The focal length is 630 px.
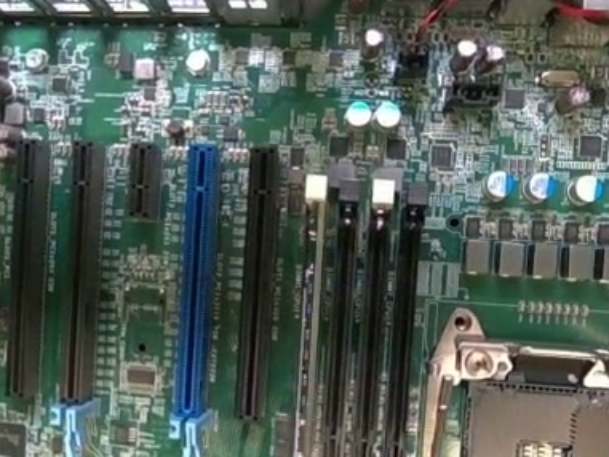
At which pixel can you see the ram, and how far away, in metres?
(310, 345), 0.207 metres

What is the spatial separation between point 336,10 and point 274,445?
0.149m

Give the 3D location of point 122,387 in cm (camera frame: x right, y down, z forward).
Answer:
(-6.4, 5.6, 21.4)

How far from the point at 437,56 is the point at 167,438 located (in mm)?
158

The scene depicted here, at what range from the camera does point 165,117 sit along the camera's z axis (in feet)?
0.716

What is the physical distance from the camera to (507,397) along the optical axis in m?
0.206

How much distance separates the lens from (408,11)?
213 millimetres

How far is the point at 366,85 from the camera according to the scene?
0.707 ft

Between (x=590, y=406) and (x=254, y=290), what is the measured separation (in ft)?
0.374

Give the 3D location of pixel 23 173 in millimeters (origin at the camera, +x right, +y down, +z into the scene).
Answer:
(-96, -19, 209)

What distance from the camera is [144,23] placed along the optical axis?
220 millimetres

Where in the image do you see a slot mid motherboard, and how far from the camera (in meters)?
[139,345], 0.214 meters

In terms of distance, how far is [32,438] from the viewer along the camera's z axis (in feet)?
0.704

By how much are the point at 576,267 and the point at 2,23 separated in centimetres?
21.3

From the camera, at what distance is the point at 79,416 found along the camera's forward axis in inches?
7.96

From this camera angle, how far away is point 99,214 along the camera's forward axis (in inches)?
8.45
